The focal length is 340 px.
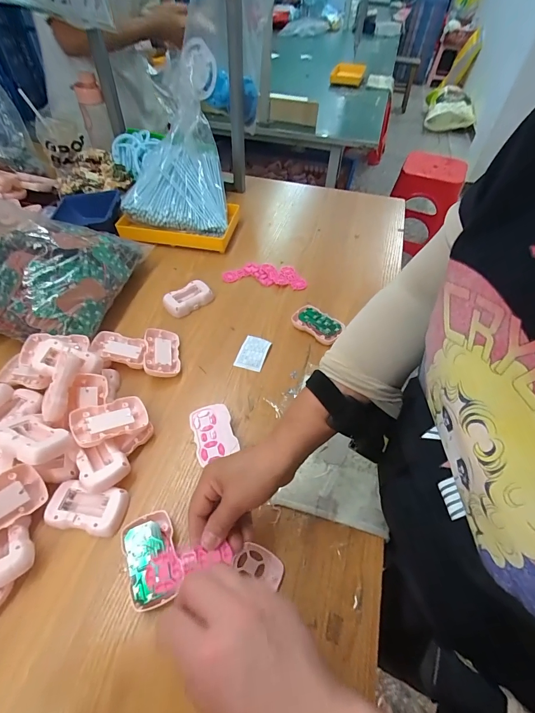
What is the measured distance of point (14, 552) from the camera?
0.361 meters

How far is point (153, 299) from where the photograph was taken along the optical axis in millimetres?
681

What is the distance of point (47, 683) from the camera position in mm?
325

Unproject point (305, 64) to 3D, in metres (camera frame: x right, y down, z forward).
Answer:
(0.242, -1.849, 2.149)

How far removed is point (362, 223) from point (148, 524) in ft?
2.755

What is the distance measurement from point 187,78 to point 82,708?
3.655 feet

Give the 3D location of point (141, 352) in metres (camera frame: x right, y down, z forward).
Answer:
(-0.210, -0.006, 0.567)

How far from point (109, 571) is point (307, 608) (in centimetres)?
22.5

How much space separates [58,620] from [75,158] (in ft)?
3.362

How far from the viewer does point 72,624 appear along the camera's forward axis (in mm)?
357

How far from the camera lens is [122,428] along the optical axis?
0.451 metres

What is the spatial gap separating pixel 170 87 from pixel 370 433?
3.149ft

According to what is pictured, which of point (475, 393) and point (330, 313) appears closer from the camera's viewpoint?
point (475, 393)

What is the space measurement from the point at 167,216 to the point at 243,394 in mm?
523

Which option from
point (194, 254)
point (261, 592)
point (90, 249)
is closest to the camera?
point (261, 592)

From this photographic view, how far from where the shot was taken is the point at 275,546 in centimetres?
40.2

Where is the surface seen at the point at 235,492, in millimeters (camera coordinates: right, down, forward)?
(-30, 126, 316)

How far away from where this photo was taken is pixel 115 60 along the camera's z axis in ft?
2.958

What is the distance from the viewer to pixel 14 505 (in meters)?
0.393

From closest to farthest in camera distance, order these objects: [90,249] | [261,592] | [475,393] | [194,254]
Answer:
[475,393]
[261,592]
[90,249]
[194,254]

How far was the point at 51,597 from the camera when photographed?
37.2 cm

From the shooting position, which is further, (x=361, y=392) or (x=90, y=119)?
(x=90, y=119)
